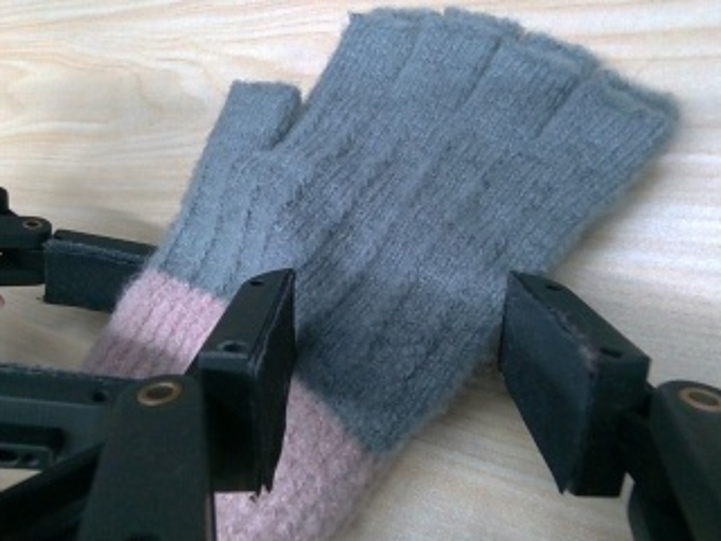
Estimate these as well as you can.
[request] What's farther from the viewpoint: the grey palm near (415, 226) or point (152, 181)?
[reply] Point (152, 181).
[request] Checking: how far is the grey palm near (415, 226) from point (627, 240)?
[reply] 2 inches.
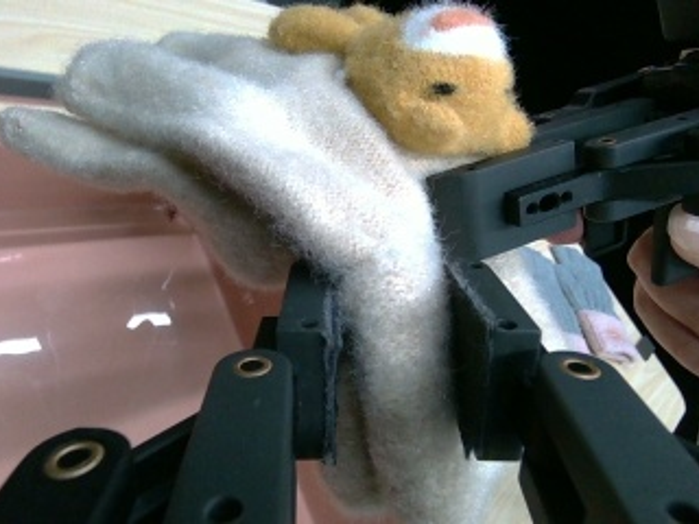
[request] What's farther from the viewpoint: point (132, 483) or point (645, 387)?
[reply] Point (645, 387).
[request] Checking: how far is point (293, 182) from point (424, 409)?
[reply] 2 inches.
